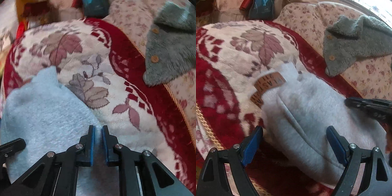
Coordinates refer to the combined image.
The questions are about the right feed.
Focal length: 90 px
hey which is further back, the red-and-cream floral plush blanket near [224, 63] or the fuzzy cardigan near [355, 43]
I think the fuzzy cardigan.
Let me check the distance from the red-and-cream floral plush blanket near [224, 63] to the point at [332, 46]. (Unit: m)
Somewhere around 0.447 m.
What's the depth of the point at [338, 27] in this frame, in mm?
The camera is 323 mm from the point at [338, 27].
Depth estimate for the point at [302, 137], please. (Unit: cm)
About 10.5 cm.
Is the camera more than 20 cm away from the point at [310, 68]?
yes
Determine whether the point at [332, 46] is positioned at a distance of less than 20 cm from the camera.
no
